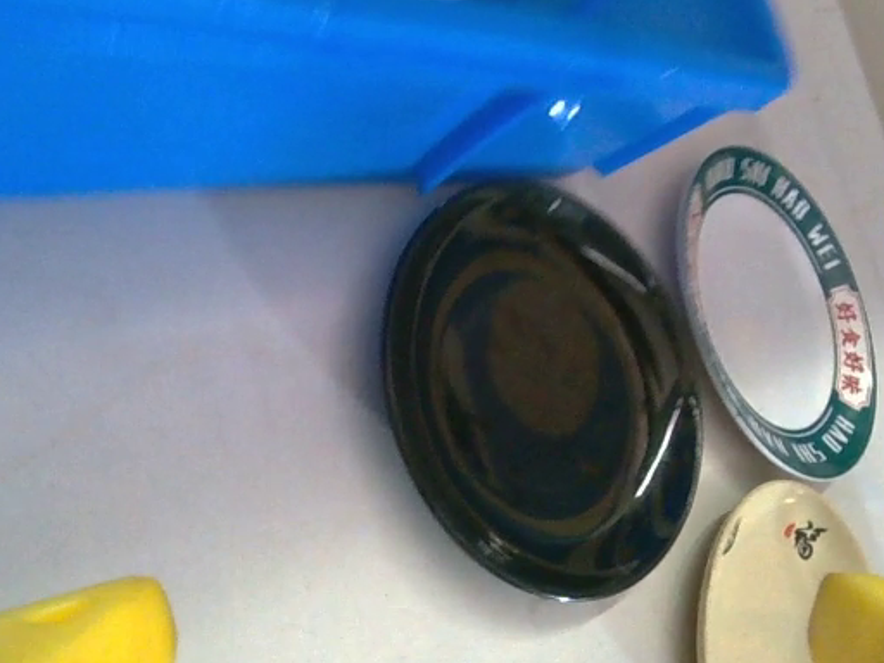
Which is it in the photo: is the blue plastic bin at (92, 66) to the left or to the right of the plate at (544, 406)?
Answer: Left.
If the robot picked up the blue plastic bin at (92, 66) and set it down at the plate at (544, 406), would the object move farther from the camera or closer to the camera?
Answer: Farther.
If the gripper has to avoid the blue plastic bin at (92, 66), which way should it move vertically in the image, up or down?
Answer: Down.
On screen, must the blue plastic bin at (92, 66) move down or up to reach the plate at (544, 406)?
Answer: Down.
